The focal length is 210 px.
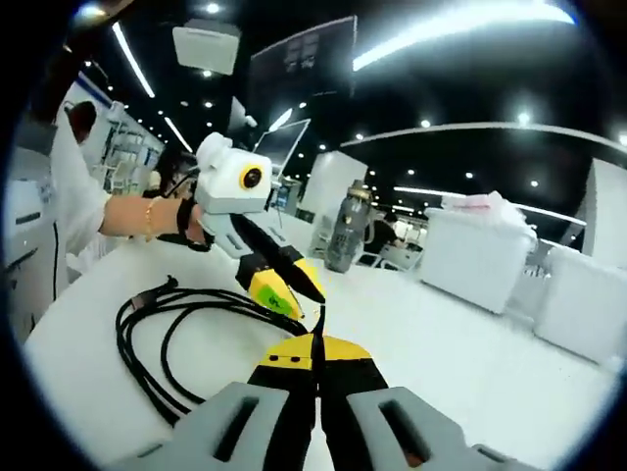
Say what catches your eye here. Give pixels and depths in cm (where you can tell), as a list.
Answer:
- cable (126, 339)
- grey bottle (348, 231): 51.2 cm

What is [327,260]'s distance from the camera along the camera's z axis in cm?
54.0

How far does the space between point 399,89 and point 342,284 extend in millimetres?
3084

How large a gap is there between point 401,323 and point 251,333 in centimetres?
22.9

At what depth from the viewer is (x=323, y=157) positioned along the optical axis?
4883mm

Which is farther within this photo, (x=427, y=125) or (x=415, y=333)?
(x=427, y=125)

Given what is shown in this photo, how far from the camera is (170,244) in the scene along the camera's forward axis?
306 mm

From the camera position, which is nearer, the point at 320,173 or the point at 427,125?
the point at 427,125

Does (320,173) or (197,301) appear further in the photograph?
(320,173)

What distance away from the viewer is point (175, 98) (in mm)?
3001

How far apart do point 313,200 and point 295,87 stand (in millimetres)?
4243

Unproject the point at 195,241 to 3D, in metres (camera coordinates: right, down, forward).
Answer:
(-0.153, 0.007, 0.213)

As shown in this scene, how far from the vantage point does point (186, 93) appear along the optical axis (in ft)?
9.402

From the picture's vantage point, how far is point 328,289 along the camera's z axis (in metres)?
0.365

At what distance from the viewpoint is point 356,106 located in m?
3.076

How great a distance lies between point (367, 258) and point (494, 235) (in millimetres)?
2243

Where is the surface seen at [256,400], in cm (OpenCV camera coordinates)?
(-2.1, 5.2, 4.7)

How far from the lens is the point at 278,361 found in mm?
73
